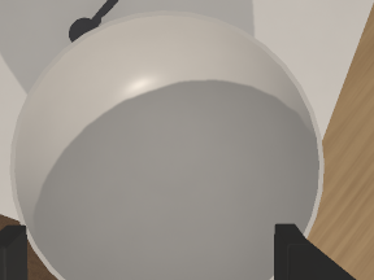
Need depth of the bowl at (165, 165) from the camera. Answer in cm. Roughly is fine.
roughly 34 centimetres

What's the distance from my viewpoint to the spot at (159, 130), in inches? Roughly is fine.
roughly 13 inches

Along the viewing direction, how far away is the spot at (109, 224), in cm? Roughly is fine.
roughly 32 centimetres

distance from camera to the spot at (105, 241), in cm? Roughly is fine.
roughly 31 centimetres

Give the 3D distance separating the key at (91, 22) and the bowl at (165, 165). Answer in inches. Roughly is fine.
roughly 5 inches

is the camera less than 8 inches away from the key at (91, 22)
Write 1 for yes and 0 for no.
0

